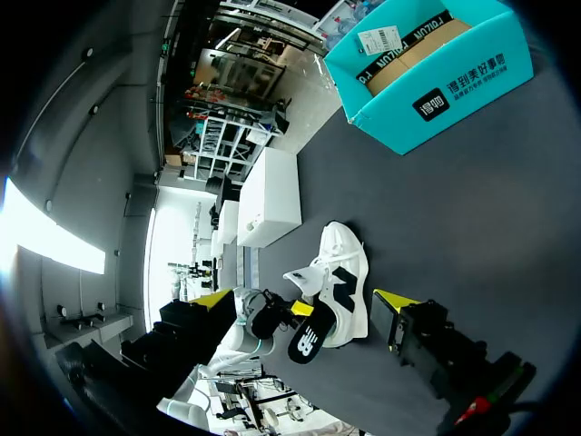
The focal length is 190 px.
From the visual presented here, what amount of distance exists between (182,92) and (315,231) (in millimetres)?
3522

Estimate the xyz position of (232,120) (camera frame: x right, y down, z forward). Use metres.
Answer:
(-1.270, -1.839, 2.869)

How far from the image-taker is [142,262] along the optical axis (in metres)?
3.26

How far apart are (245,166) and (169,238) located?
2.65 metres

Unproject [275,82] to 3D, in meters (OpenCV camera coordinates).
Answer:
(-0.759, -3.746, 3.999)

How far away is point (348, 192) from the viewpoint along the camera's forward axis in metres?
0.48

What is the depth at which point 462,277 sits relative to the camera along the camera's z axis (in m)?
0.22

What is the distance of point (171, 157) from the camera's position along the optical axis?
3663 mm

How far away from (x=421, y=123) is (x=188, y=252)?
4.81 metres

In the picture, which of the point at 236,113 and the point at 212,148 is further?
the point at 212,148

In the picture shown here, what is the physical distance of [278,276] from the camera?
782 mm

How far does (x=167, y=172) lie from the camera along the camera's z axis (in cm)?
410.4

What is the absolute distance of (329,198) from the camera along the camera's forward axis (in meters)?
0.55

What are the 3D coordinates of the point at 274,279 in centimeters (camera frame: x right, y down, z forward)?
(-13.0, 24.4, 80.6)

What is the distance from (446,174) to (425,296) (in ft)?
0.71

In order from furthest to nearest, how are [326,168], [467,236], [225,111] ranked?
[225,111], [326,168], [467,236]

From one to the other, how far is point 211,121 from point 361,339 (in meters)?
3.63

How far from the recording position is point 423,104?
0.684 feet

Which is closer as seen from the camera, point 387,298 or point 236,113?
point 387,298

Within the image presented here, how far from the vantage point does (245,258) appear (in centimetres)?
131.1

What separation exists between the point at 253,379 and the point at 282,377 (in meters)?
1.65

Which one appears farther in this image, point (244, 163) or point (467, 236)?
point (244, 163)

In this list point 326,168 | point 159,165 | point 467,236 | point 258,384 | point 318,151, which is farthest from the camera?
point 159,165
